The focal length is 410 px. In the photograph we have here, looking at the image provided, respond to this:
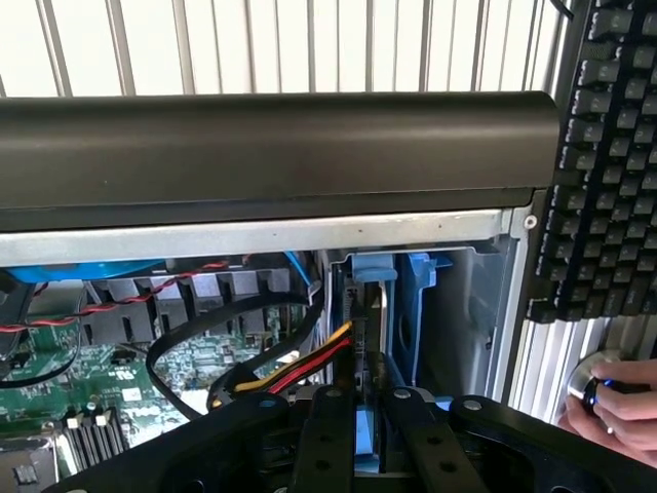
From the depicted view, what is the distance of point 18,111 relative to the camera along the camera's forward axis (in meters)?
0.116

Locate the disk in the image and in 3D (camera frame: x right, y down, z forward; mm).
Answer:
(376, 329), at (21, 34, 173)

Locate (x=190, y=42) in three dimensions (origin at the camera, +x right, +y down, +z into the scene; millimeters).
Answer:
(-90, -136, 262)

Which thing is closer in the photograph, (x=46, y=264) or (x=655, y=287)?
(x=46, y=264)

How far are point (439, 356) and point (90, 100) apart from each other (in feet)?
0.671

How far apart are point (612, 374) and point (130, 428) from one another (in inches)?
16.70

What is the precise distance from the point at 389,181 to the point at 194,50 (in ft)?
0.667

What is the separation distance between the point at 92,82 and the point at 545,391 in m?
0.476

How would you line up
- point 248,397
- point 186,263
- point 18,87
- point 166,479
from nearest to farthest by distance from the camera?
point 166,479, point 248,397, point 186,263, point 18,87

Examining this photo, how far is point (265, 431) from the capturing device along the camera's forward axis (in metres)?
0.096

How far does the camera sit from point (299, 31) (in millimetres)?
267

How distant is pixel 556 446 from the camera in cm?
8.4

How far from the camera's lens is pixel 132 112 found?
0.391 ft

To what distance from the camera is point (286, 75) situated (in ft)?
0.899

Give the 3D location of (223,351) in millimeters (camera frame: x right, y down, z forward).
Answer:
(-83, 80, 320)

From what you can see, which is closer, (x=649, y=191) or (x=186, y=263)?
(x=186, y=263)

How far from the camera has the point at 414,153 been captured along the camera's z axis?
12.9cm

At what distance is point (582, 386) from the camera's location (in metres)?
0.396
